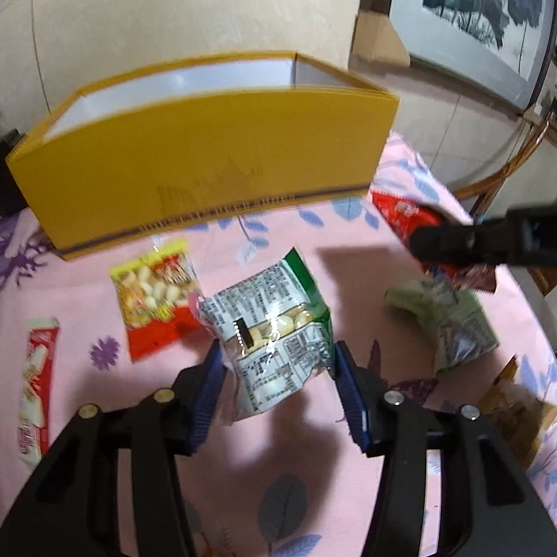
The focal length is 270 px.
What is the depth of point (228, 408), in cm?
10.7
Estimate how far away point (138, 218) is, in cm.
19.8
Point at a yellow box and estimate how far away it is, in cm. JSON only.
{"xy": [177, 144], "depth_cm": 16.0}
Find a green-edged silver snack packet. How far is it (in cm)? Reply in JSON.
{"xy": [272, 323], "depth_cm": 11.5}
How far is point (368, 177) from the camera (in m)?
0.252
